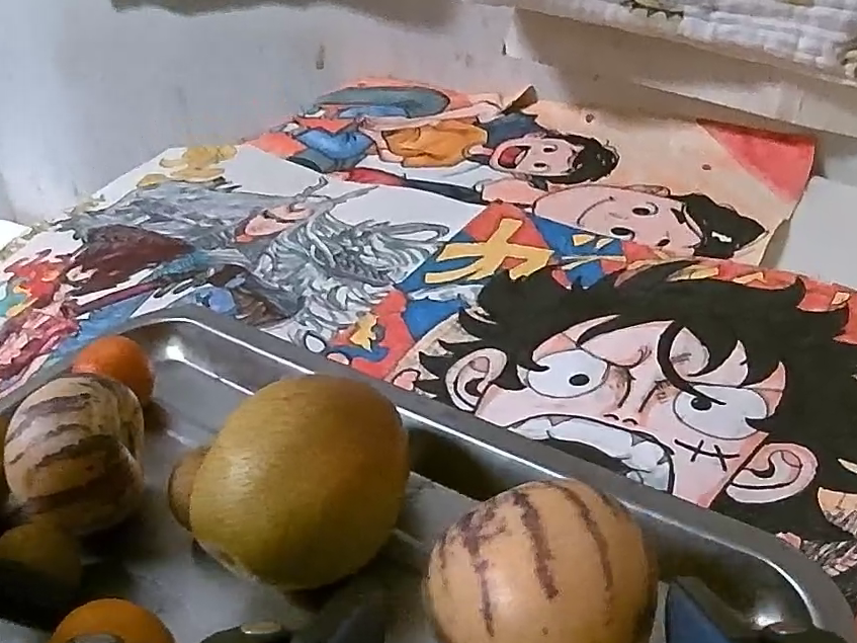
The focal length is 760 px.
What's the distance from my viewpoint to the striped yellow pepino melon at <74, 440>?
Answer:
0.193 meters
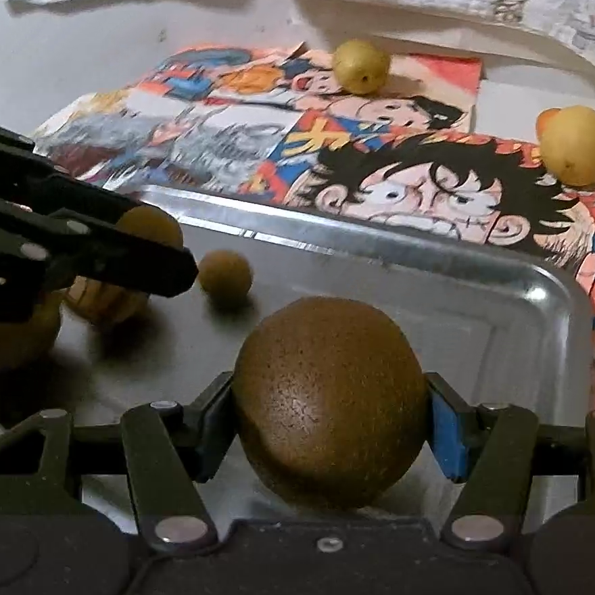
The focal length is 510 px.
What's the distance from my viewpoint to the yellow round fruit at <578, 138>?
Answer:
0.308 meters
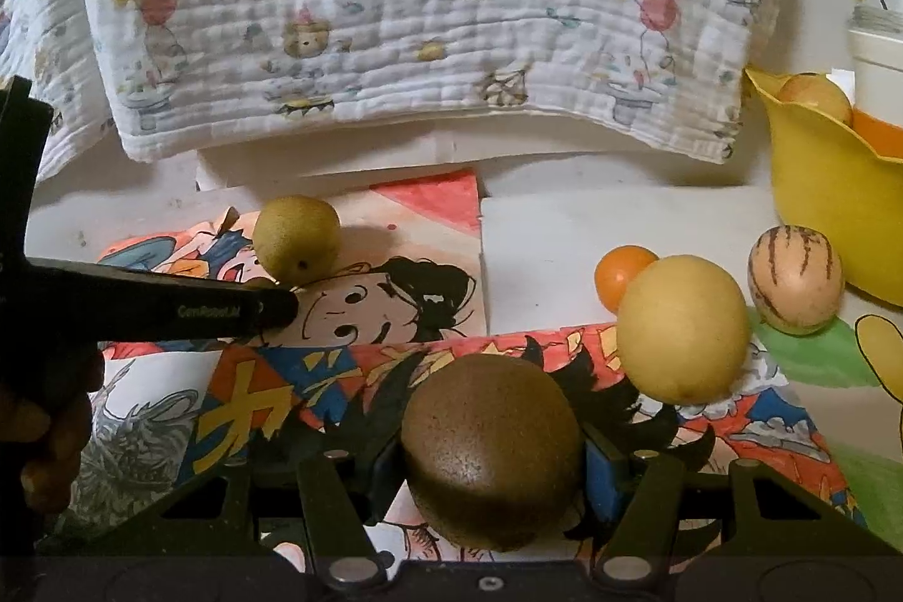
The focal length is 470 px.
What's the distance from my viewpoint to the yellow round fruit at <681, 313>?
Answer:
0.159 meters
